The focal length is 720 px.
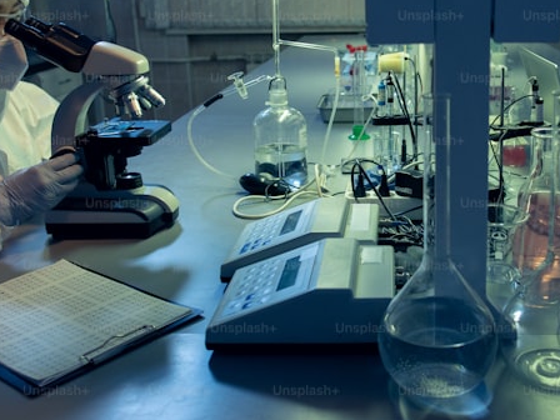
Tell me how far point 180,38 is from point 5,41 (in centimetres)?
303

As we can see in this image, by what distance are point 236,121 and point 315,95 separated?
0.50 metres

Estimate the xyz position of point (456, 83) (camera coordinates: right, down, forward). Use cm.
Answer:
(21, -15, 84)

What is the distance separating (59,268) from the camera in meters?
1.30

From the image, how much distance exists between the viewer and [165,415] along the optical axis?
0.88 metres

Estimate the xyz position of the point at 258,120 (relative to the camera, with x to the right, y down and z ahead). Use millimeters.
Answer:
(-52, -229, 1845)

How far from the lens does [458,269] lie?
2.96 feet

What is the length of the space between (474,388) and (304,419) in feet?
0.67

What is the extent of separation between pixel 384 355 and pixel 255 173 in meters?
0.91

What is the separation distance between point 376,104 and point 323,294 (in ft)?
4.22

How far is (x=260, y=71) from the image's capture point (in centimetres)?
347

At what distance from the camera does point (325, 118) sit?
243cm

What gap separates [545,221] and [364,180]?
0.56 m

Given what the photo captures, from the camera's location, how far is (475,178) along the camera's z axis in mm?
868

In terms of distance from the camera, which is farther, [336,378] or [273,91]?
[273,91]

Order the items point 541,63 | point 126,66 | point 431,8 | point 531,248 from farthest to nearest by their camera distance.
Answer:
1. point 541,63
2. point 126,66
3. point 531,248
4. point 431,8

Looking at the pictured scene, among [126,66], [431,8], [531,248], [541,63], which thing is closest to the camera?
[431,8]

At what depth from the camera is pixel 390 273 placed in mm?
987

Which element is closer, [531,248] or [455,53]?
[455,53]

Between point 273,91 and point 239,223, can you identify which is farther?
point 273,91

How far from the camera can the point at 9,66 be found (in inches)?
68.8

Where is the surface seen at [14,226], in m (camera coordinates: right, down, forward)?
(-0.53, 0.03, 1.53)

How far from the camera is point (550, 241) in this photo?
101cm
